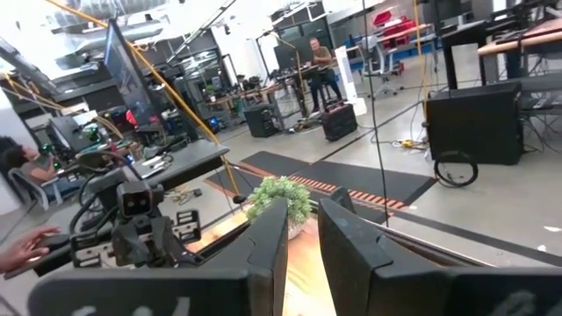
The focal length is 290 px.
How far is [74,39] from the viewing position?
4193 mm

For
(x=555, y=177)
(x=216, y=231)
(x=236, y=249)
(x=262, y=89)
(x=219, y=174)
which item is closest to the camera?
(x=236, y=249)

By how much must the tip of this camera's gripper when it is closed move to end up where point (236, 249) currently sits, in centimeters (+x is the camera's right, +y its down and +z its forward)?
(-2.0, 0.2, -4.3)

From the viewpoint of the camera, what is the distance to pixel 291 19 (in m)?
5.311

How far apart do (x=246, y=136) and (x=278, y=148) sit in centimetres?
149.1

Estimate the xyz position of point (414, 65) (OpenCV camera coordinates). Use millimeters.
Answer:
(2679, -1860, 5558)

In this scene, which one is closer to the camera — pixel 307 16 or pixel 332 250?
pixel 332 250

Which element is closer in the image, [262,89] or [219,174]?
[219,174]

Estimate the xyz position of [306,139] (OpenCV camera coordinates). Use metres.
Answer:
(0.408, -0.301, 4.139)

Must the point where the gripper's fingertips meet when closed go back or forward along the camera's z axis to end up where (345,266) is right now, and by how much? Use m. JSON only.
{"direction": "back", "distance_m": 0.030}

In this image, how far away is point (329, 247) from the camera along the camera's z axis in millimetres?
93

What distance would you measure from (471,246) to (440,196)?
52.6 cm

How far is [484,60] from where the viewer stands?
87.72 inches

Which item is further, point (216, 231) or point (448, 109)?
point (448, 109)

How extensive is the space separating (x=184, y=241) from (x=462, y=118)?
2.185 metres

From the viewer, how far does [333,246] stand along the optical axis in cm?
8.9

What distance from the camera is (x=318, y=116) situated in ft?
14.782

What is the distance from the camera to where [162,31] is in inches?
182.56

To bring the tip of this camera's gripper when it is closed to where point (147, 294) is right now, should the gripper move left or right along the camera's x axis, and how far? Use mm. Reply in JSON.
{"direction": "left", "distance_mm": 27}

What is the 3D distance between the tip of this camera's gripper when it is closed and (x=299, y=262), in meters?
0.500

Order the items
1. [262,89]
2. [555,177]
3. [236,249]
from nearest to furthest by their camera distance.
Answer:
[236,249] < [555,177] < [262,89]

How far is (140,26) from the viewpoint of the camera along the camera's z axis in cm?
451.5

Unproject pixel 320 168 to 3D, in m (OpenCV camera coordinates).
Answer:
(0.437, 0.087, 3.018)

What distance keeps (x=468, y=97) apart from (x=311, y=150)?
192.9 centimetres

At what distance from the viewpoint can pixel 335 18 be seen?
17.514ft

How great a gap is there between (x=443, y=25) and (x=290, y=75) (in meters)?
2.329

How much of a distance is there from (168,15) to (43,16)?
165.9 cm
